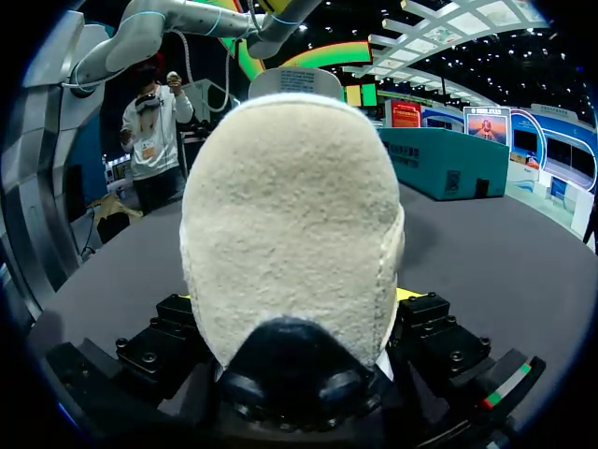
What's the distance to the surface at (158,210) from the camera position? 35.8 centimeters
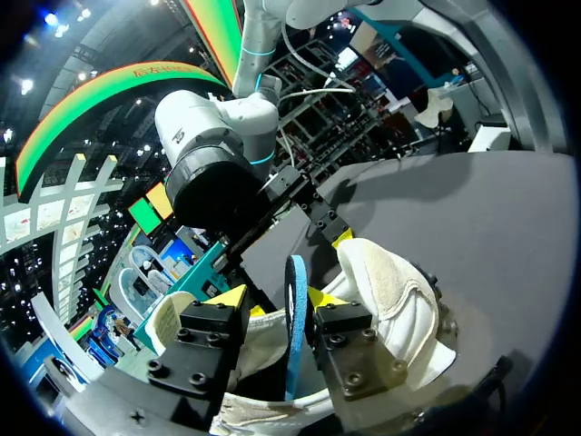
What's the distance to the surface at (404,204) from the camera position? 28.0 centimeters
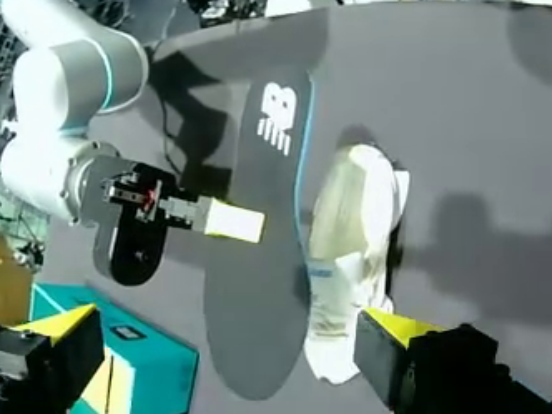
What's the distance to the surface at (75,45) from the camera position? 33.2 centimeters
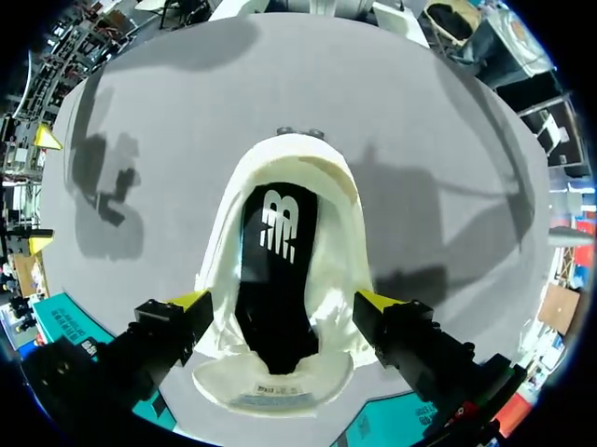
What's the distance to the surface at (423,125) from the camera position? 18.6 centimeters
